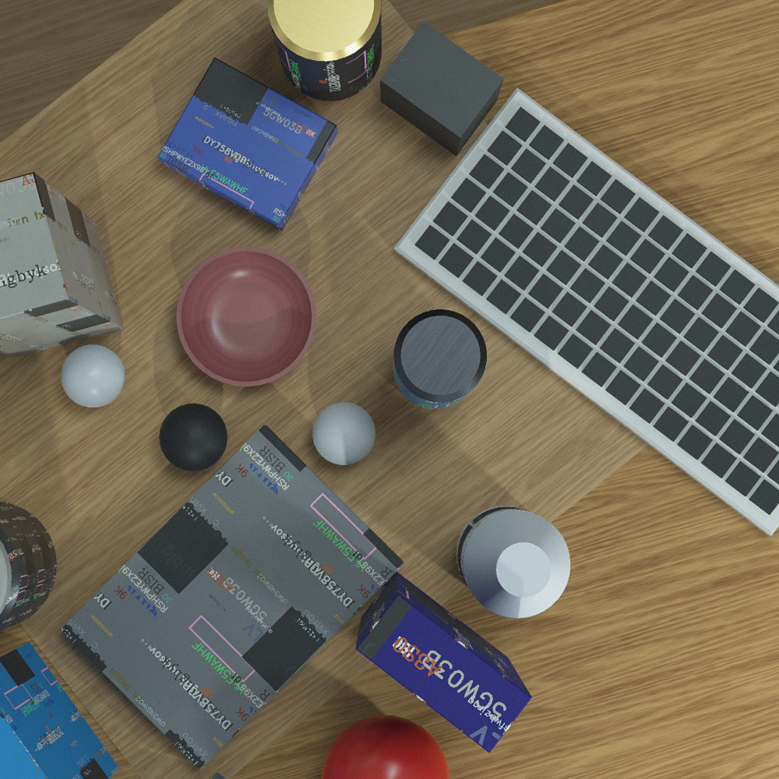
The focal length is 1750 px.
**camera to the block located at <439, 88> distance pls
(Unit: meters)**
1.063

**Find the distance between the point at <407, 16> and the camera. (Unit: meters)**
1.749

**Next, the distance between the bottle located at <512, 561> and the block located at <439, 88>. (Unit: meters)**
0.299

